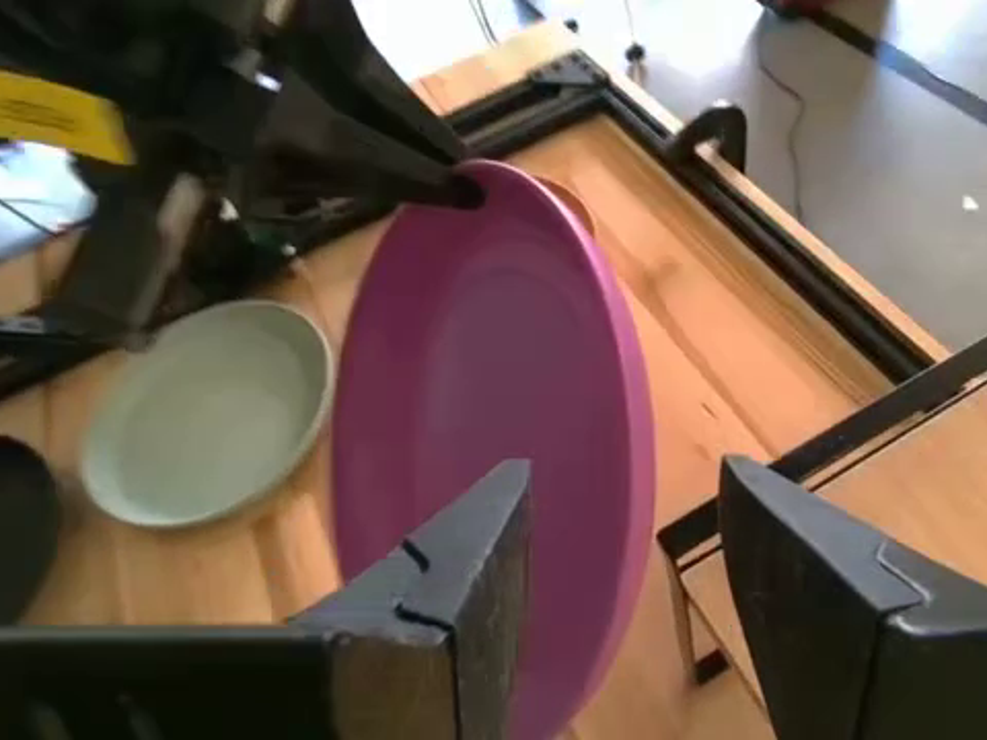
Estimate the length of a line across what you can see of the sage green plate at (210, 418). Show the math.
Physical span ≈ 18.7 cm
Edges: (111, 515), (307, 319)
Apparent span = √((307 - 111)² + (515 - 319)²) = 277 px
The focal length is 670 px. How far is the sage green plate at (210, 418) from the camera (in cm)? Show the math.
Depth = focal length · physical span / apparent span = 670 · 18.7 / 277 = 45.2 cm
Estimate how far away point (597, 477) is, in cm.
17.6
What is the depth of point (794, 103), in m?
1.961
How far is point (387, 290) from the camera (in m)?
0.271
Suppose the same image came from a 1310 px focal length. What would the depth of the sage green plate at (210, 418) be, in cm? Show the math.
Depth = focal length · physical span / apparent span = 1310 · 18.7 / 277 = 88.4 cm
